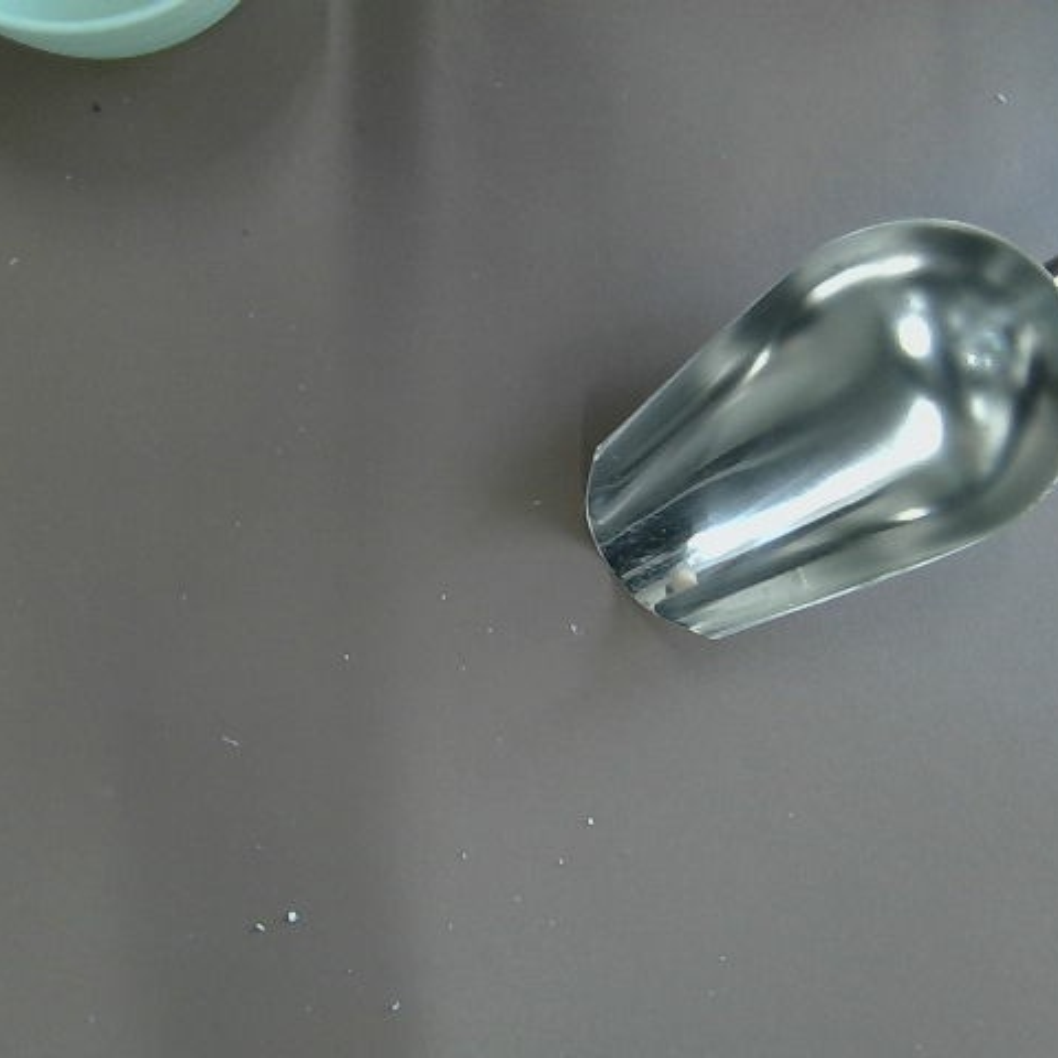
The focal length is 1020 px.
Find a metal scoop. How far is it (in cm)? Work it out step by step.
Position in the image: (840, 430)
Edges: (828, 245), (947, 557)
Size in pixels = sqrt((947 - 828)**2 + (557 - 245)**2) = 334 px
Physical size ~ 10.2 cm
Distance = focal length * physical size / size in pixels = 1020 * 10.2 / 334 = 31.1 cm
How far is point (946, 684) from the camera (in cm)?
33.3
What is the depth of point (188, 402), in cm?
33.8
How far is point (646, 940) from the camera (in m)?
0.333
